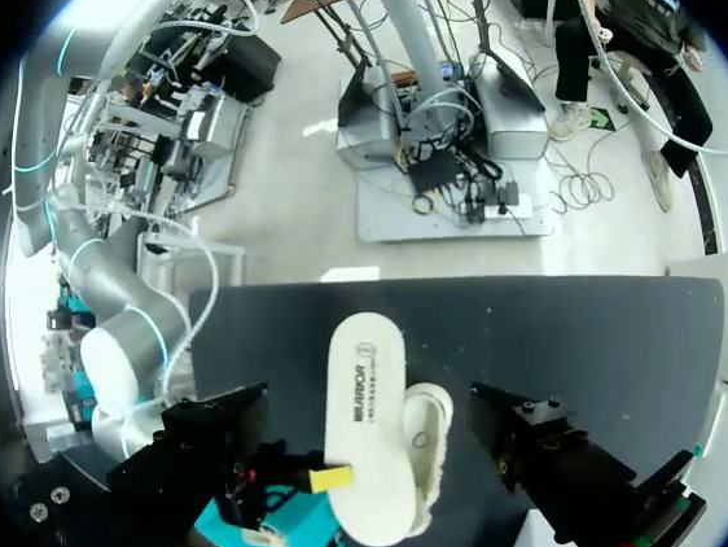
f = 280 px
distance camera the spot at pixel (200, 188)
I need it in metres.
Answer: 1.706 metres
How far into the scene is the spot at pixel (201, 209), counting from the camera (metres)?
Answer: 1.792 metres
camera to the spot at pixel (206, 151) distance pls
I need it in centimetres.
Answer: 151.4 centimetres
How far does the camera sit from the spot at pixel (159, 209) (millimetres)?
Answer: 2156 millimetres
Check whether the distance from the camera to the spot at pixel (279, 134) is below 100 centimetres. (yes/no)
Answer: no
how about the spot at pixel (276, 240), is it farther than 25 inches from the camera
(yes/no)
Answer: yes
